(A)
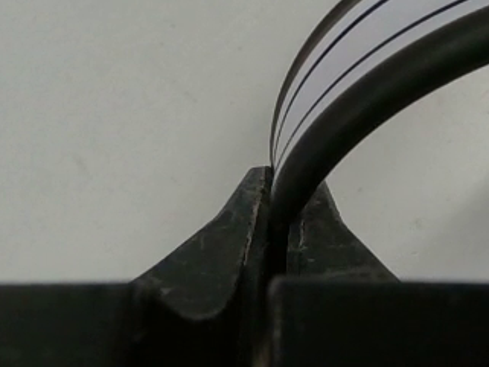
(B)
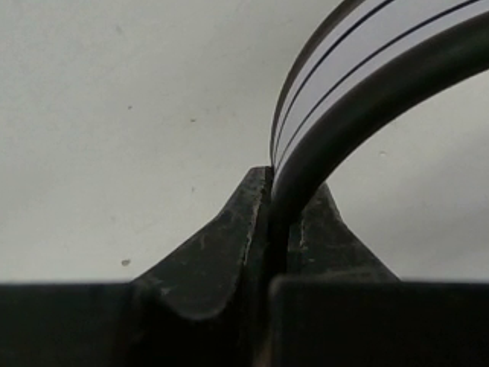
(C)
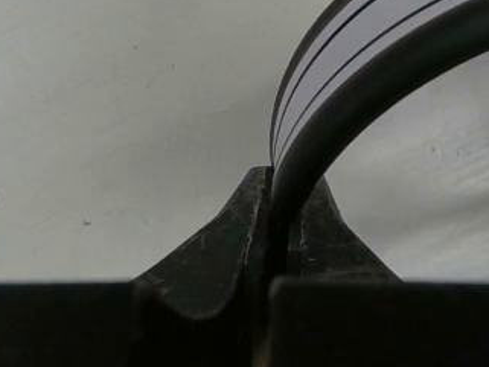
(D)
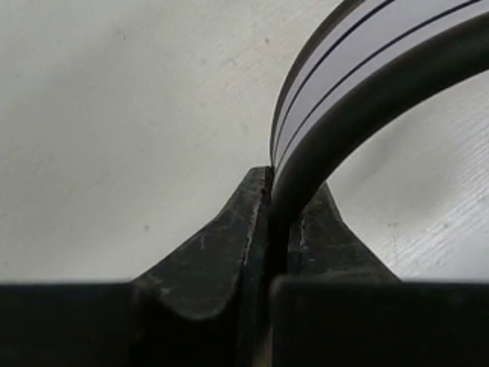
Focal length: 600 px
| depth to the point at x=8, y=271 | 372mm |
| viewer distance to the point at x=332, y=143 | 98mm |
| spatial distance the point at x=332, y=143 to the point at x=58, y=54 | 302mm |
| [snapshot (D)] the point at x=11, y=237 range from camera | 371mm |
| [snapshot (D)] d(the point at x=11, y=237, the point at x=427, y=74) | 330mm |
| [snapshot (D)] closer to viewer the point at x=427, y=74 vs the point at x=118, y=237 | The point at x=427, y=74 |
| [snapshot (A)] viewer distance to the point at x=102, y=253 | 510mm |
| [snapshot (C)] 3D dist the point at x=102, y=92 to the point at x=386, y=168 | 132mm |
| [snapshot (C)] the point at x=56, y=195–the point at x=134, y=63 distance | 76mm |
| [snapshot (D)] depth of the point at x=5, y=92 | 365mm |
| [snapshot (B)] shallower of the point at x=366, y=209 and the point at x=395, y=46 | The point at x=395, y=46 |
